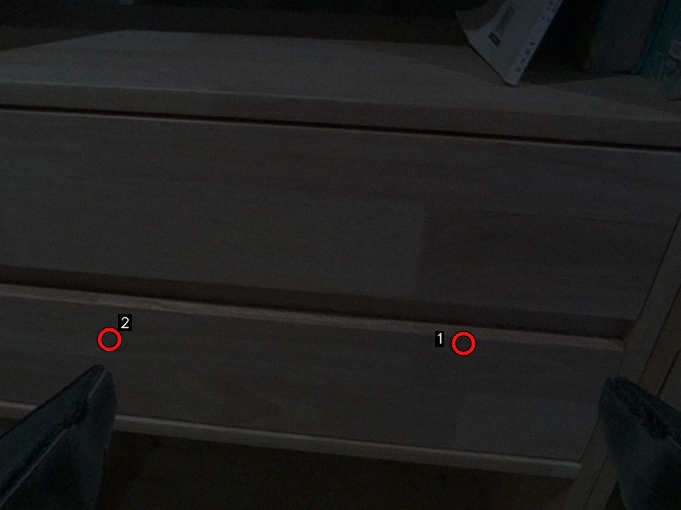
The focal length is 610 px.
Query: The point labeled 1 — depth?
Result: approx. 47.2 cm
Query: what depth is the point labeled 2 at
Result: approx. 49.6 cm
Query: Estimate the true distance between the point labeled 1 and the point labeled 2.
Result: approx. 28.6 cm
